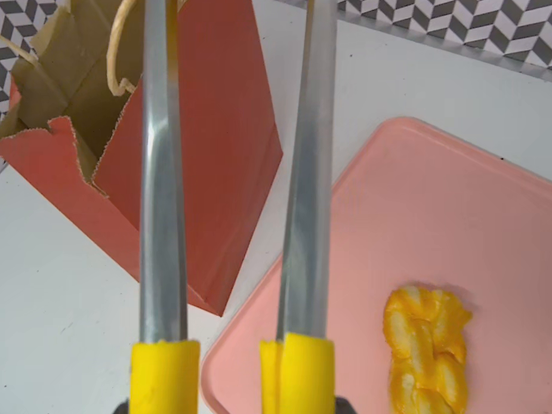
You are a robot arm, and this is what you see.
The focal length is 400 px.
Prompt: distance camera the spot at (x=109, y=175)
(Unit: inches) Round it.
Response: 9 in.

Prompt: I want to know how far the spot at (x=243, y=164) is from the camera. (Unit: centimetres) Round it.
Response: 40 cm.

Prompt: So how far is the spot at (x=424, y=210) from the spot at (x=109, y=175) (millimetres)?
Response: 365 mm.

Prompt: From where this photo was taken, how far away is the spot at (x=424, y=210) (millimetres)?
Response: 480 mm.

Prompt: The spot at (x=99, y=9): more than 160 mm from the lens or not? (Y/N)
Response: Y.

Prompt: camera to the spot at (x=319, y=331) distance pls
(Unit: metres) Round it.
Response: 0.07 m.

